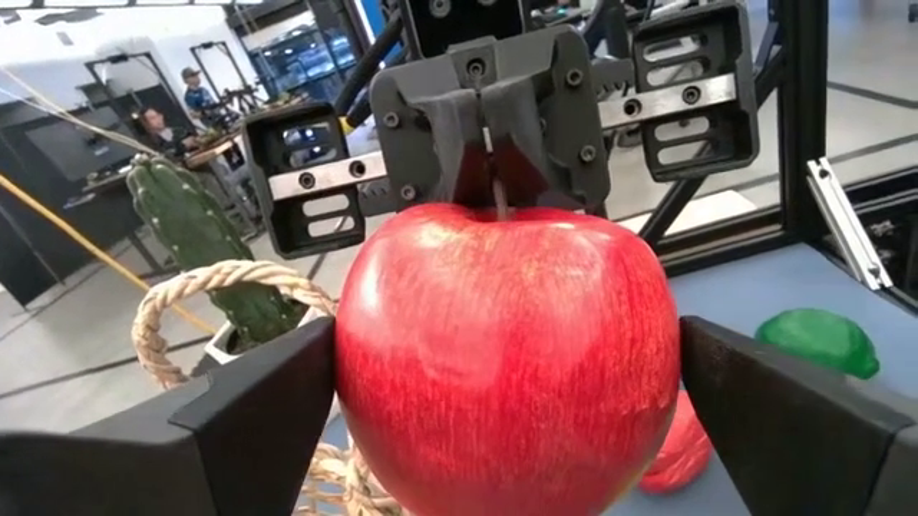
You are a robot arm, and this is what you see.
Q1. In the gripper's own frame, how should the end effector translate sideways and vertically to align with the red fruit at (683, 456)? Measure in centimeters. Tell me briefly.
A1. Move the gripper 15.7 cm right and 20.3 cm down.

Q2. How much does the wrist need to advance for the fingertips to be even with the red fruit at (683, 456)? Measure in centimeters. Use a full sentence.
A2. The axial distance from the jaws to the red fruit at (683, 456) is 18.3 cm.

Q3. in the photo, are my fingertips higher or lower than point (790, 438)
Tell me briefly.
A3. The fingertips are higher in the photo.

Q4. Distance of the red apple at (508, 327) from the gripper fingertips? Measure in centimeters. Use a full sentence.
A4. The gap from the gripper tips to the red apple at (508, 327) is around 2.7 cm.

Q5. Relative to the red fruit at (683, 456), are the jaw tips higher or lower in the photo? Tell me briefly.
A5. In the photo, the jaw tips appear higher than the red fruit at (683, 456).

